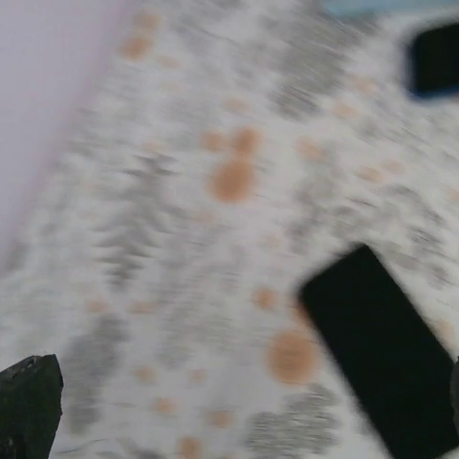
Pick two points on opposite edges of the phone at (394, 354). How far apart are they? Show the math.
True span ~ 6.9 cm
Edges: (348, 382), (431, 332)
Span in pixels = sqrt((431 - 348)**2 + (382 - 332)**2) = 97 px
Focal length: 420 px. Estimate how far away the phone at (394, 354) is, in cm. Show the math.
Distance from the camera = focal length * true span / span in pixels = 420 * 6.9 / 97 = 29.9 cm
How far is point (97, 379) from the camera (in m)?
0.400
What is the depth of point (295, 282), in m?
0.340
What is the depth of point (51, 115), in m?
0.514
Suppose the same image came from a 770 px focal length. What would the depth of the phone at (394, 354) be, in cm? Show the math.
Distance from the camera = focal length * true span / span in pixels = 770 * 6.9 / 97 = 54.8 cm
